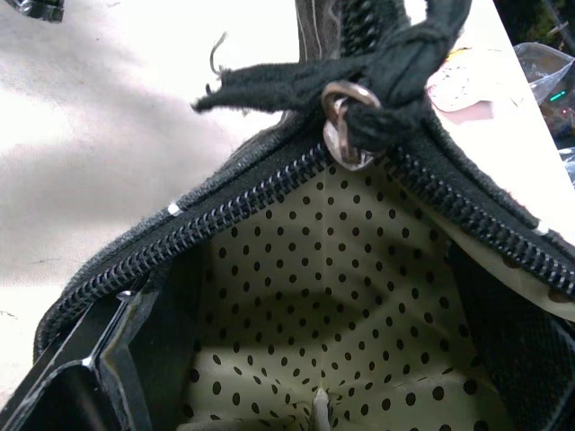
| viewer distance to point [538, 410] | 61 mm |
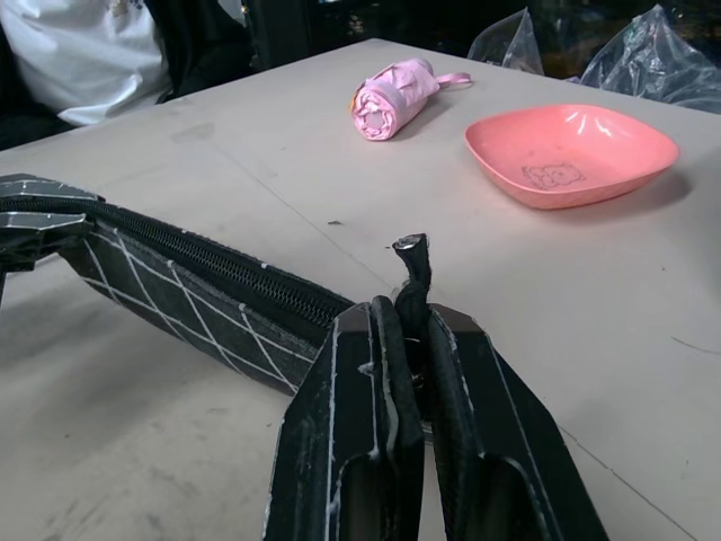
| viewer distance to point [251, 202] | 397 mm |
